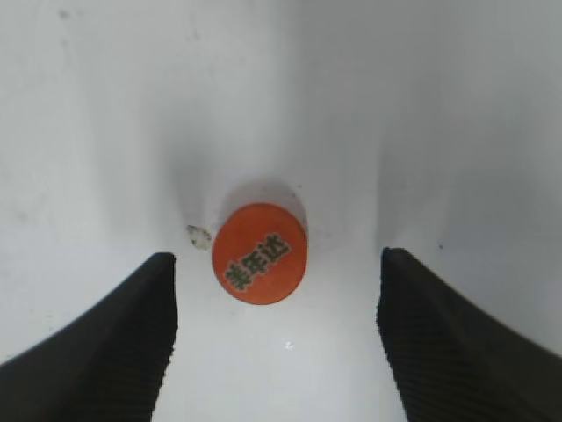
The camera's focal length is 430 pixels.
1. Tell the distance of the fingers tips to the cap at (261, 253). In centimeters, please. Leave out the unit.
1
